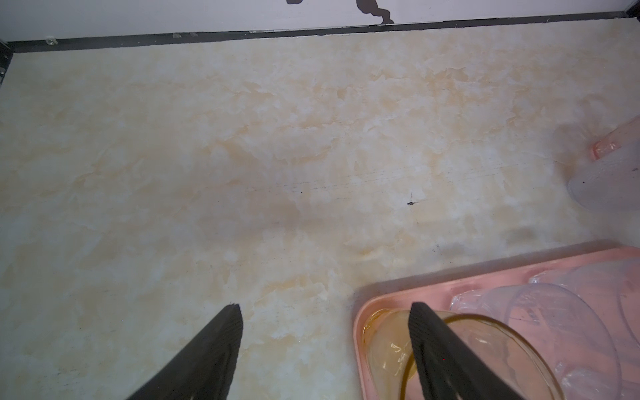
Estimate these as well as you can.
Along the approach direction, how far is the pink tray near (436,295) past the fingertips, in cm? Format: JSON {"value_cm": 11.2}
Sideways distance, fingertips to the pink tray, in cm? Format: JSON Count right as positive. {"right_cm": 12.9}
